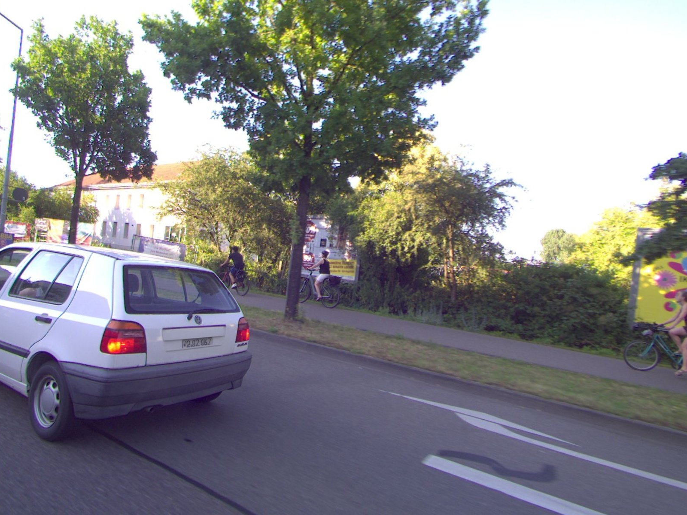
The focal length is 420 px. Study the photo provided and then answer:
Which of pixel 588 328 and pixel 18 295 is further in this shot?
pixel 588 328

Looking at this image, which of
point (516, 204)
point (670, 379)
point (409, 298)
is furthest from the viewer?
point (409, 298)

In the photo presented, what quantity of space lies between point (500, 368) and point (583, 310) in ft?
22.2

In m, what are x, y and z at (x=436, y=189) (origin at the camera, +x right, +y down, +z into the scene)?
(3.03, -2.12, 14.03)

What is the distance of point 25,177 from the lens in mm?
43023

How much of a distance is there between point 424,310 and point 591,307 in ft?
16.9

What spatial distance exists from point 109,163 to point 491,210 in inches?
503

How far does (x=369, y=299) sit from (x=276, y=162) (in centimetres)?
833

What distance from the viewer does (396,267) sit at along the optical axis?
16.4 m

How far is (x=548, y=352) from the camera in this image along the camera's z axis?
1038 centimetres

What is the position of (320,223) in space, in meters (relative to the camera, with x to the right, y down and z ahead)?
(-1.05, -1.47, 19.39)

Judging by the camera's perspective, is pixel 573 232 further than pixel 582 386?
Yes

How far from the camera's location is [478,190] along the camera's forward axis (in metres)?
13.5

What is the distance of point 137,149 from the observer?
1477 cm

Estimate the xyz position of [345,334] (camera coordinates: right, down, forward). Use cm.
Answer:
(3, 166, 935)

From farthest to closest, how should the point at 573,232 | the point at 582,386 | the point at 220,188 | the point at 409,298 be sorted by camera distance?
1. the point at 573,232
2. the point at 220,188
3. the point at 409,298
4. the point at 582,386

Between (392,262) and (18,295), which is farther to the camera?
(392,262)

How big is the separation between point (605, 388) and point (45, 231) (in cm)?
4272

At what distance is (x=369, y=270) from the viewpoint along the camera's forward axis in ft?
54.4

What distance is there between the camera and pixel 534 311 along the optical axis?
13778mm

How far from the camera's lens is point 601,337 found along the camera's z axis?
1270 centimetres

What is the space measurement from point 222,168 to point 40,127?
24.9 feet

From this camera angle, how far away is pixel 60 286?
12.1 feet
